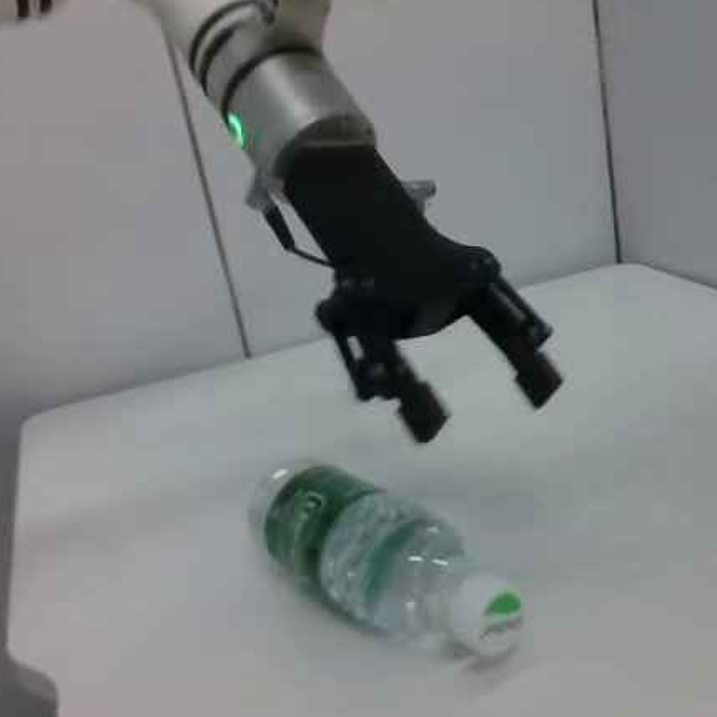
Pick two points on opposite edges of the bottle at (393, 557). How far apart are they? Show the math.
True size ≈ 6.3 cm
Endpoints: (351, 621), (425, 510)
Size in pixels = √((425 - 351)² + (621 - 510)²) = 133 px
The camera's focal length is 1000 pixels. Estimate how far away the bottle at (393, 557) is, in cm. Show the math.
Depth = focal length · true size / size in pixels = 1000 · 6.3 / 133 = 47.4 cm
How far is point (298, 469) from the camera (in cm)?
53.1
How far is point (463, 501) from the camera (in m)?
0.605
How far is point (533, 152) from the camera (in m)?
1.001
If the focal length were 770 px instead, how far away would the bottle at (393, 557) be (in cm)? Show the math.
Depth = focal length · true size / size in pixels = 770 · 6.3 / 133 = 36.5 cm
